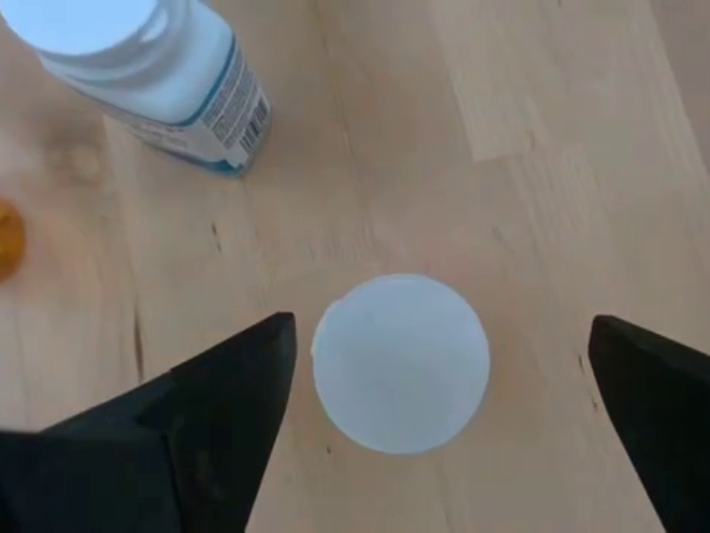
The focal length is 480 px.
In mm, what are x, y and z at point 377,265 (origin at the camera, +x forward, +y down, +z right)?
(192, 0, 10)

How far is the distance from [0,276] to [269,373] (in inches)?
5.82

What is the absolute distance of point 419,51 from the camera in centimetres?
20.4

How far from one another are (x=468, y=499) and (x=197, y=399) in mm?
142

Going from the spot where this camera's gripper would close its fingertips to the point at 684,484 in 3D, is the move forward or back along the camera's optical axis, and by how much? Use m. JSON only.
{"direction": "back", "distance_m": 0.033}

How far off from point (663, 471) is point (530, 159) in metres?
0.143

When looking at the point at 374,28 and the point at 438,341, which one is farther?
the point at 374,28

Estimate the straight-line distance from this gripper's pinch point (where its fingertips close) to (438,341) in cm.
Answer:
1.4

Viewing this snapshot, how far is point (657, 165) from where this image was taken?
192mm

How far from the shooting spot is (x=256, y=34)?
0.208m

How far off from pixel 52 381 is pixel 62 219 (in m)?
0.063

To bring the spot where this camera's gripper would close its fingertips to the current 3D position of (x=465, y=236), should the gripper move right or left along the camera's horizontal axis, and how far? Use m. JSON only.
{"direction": "right", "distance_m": 0.024}

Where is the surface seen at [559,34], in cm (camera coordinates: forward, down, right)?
(20.3, -10.2, 9.0)

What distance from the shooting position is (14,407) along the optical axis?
191 millimetres

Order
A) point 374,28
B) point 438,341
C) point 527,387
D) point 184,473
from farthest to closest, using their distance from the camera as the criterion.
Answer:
point 374,28, point 527,387, point 438,341, point 184,473

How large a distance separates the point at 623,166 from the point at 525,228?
0.051 meters

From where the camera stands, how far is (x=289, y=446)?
0.604ft

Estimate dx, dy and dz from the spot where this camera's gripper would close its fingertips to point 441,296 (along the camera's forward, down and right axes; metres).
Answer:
(0.015, -0.011, 0.001)

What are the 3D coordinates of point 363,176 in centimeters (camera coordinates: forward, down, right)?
(19.8, -3.7, 0.4)

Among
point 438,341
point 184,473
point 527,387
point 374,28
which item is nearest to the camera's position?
point 184,473

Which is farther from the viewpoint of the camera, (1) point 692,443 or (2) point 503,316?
(2) point 503,316

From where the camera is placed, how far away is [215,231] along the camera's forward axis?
7.77 inches

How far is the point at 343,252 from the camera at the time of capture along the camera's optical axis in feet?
0.635

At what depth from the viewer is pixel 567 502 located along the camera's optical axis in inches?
6.92

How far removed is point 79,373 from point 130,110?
107 mm

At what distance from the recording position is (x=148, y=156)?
0.203m

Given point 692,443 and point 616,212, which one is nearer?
point 692,443
